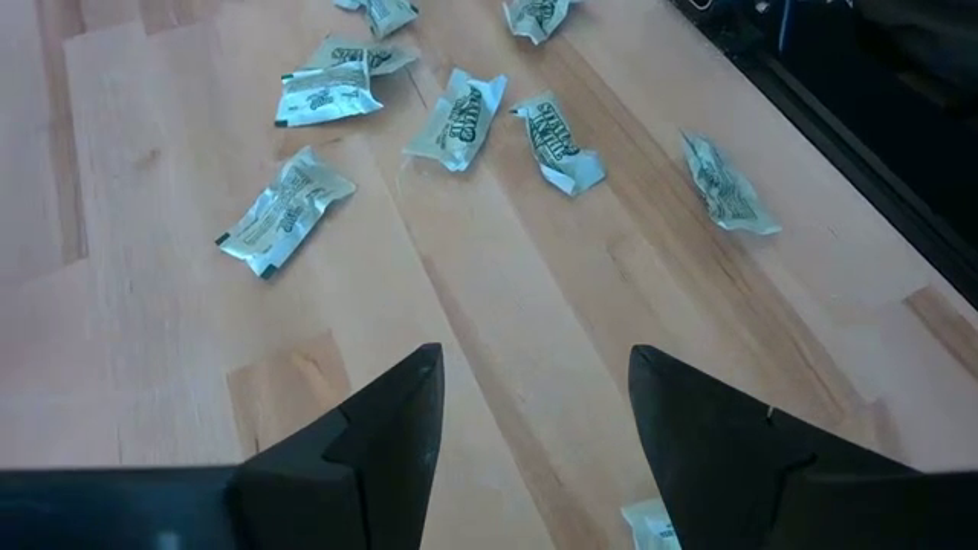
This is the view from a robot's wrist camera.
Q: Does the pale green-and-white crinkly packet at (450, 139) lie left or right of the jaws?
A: left
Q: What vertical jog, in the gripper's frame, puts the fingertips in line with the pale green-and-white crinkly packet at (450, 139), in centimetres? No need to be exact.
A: 4 up
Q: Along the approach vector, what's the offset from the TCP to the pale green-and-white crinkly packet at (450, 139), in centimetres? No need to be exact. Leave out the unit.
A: 14
